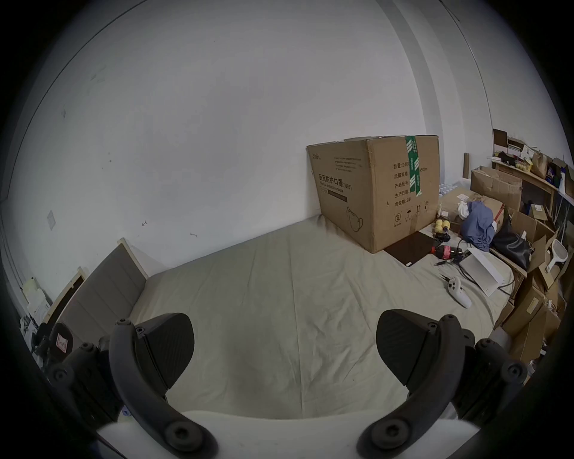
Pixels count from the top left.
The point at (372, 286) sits 56.9 centimetres from the camera.
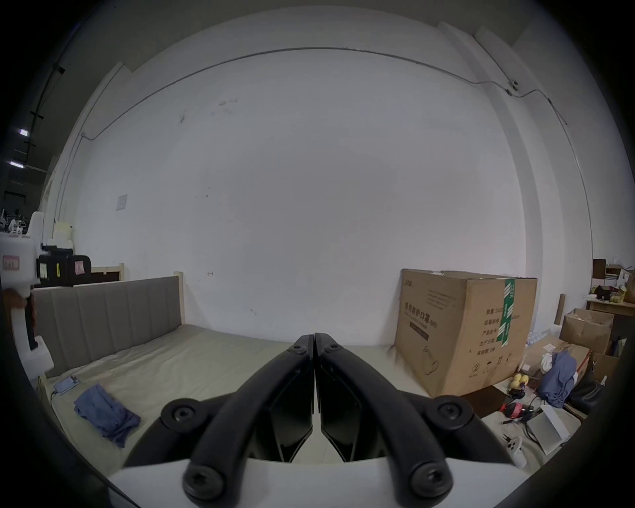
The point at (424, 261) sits 110.9 centimetres from the camera.
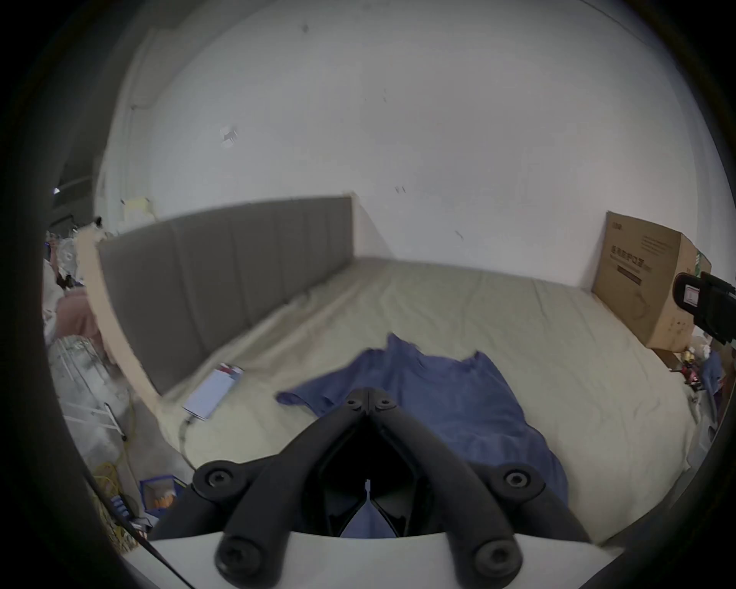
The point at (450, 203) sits 102.1 centimetres from the camera.
